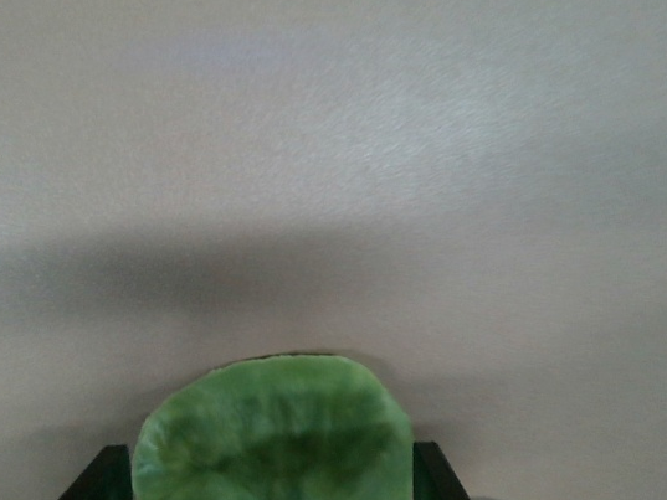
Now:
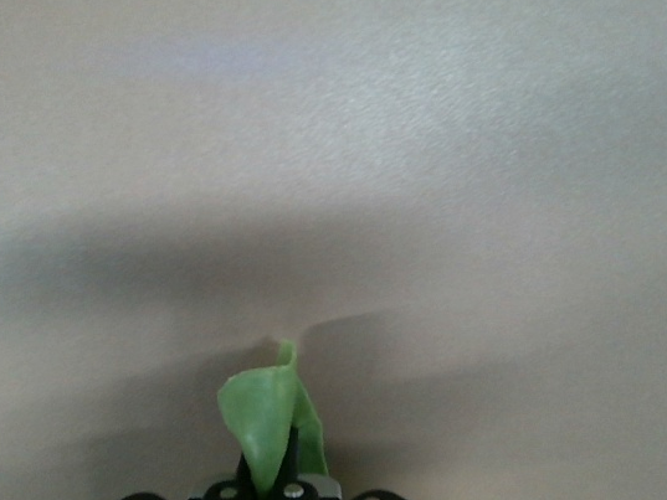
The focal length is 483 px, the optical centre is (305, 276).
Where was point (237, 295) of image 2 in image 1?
[253, 304]
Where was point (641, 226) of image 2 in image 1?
[643, 263]
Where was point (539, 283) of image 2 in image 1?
[542, 311]
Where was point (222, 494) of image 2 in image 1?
on the gripper
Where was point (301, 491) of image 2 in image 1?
on the gripper
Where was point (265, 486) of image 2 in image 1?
on the gripper
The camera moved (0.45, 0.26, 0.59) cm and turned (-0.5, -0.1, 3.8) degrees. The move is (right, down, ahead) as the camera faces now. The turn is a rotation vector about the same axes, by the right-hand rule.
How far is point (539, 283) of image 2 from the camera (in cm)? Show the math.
In image 1: (542, 311)
Lens distortion: small
With the camera's turn undone = (542, 311) rotated by (0.5, 0.1, -3.8) degrees = (545, 291)
Disparity in y = 291 - 283 = 8 px, too small to triangulate
Depth ≈ 13.9 cm
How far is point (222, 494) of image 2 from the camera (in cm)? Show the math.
In image 1: it moves with the camera, so can't triangulate
Depth ≈ 11.6 cm
